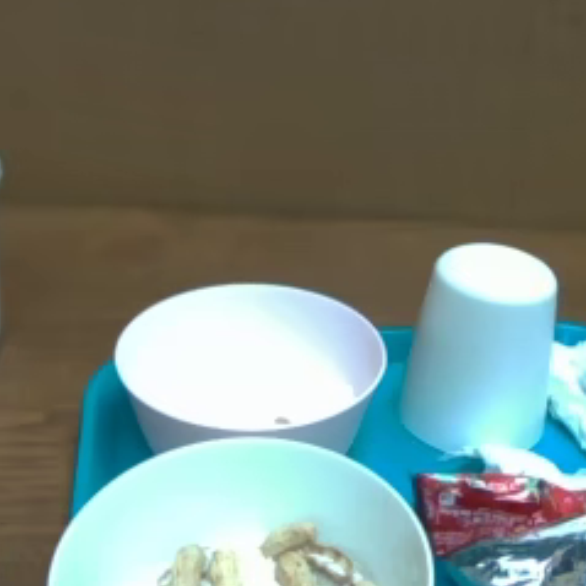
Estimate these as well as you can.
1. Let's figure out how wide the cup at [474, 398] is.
0.064 m
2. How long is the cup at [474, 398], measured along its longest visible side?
About 0.097 m.
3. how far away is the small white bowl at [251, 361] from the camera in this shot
About 0.402 m.
